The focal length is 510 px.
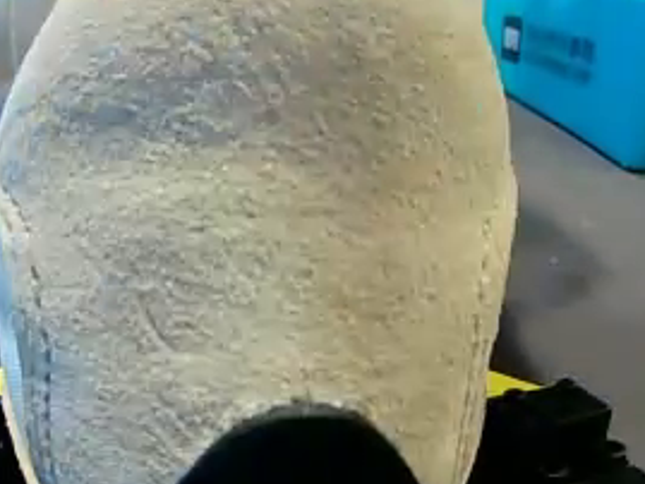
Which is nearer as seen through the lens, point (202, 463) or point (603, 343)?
point (202, 463)

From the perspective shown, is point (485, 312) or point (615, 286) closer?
point (485, 312)

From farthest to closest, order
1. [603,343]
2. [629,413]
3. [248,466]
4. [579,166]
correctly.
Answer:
[579,166] → [603,343] → [629,413] → [248,466]

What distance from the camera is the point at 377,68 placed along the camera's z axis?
0.189 feet

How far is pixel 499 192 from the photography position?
7.0cm

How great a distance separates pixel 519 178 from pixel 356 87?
300 millimetres

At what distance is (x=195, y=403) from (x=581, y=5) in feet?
1.573

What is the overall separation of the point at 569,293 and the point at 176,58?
0.203 metres

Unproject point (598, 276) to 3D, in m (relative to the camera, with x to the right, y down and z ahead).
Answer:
(0.133, 0.020, 0.218)

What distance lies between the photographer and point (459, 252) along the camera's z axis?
65mm

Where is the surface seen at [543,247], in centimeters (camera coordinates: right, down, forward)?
(11.3, 0.6, 24.2)

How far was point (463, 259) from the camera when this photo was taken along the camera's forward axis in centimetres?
6.6

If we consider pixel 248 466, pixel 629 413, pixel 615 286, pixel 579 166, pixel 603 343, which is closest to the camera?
pixel 248 466

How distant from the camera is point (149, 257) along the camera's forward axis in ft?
0.181

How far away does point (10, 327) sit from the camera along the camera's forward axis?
0.058 m

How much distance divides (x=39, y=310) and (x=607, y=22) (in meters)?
0.451

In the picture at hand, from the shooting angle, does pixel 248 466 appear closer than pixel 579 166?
Yes

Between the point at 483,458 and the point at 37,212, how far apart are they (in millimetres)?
83

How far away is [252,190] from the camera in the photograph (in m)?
0.056

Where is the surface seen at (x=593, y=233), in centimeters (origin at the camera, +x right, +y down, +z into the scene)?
(15.3, 0.0, 25.6)

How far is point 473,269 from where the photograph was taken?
6.7cm

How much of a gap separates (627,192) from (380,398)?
332 mm

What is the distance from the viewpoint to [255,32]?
0.054m
